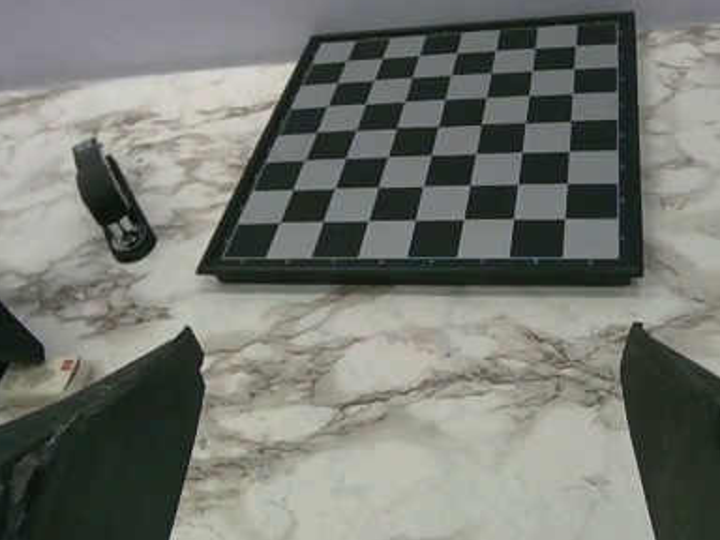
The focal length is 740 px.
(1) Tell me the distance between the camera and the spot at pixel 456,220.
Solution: 522 millimetres
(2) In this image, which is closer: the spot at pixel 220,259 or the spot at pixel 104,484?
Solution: the spot at pixel 104,484
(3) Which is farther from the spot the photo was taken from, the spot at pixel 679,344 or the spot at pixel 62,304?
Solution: the spot at pixel 62,304
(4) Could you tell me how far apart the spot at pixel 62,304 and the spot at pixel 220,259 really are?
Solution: 139 millimetres
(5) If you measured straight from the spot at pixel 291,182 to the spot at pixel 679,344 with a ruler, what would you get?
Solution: 319 millimetres
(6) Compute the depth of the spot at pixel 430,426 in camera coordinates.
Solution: 443 millimetres
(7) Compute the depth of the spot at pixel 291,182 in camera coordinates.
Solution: 596 millimetres
